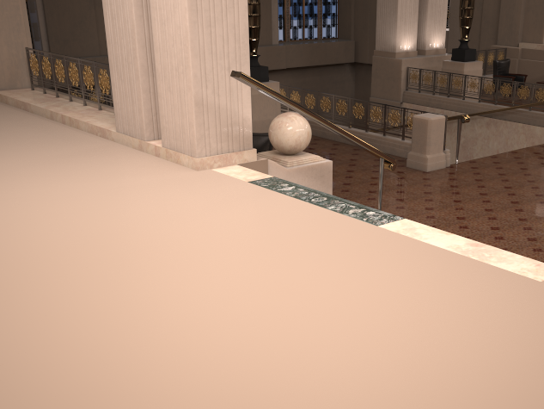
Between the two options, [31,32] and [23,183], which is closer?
[23,183]

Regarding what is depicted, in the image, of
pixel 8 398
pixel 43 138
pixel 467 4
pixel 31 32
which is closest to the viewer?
pixel 8 398

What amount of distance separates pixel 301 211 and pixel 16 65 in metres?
7.54

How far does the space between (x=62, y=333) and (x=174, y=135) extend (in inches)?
163

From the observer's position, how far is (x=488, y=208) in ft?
32.6

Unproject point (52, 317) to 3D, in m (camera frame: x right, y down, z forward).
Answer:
(-1.29, 0.67, 4.55)

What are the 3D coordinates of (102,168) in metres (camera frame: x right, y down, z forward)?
(-1.72, -0.35, 8.10)

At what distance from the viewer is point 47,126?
10.3m

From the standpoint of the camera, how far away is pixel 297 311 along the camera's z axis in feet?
15.0

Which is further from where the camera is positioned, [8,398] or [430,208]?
[430,208]

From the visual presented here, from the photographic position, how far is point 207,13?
7698 millimetres

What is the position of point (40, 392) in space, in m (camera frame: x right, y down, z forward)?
(-1.13, 0.91, 3.70)

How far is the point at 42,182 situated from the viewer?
758cm

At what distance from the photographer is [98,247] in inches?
226

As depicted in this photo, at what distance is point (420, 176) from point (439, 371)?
8084mm

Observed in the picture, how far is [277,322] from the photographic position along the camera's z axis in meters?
4.41

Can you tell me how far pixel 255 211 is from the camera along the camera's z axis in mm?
6576

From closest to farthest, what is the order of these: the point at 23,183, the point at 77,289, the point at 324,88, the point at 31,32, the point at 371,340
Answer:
the point at 371,340 → the point at 77,289 → the point at 23,183 → the point at 31,32 → the point at 324,88

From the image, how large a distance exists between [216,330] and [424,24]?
52.2 ft

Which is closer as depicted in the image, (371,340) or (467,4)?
(371,340)

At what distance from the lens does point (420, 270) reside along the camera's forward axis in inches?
204

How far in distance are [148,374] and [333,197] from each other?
11.4 ft

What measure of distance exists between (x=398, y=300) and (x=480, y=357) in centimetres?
87
